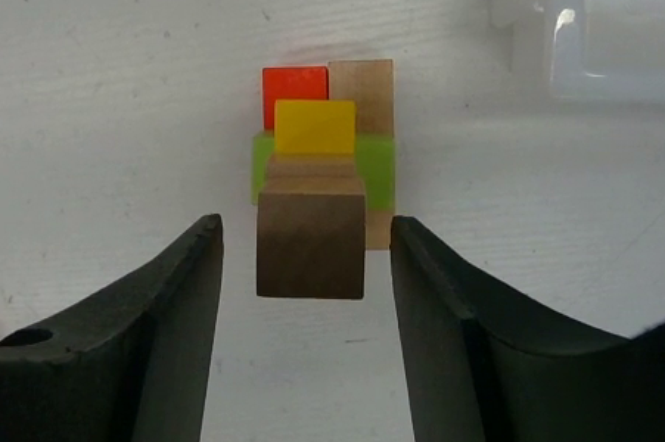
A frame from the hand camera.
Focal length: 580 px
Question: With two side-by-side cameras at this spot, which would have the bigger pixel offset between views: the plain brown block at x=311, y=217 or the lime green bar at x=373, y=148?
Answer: the plain brown block

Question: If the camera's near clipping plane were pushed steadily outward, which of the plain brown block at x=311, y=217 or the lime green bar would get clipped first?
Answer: the plain brown block

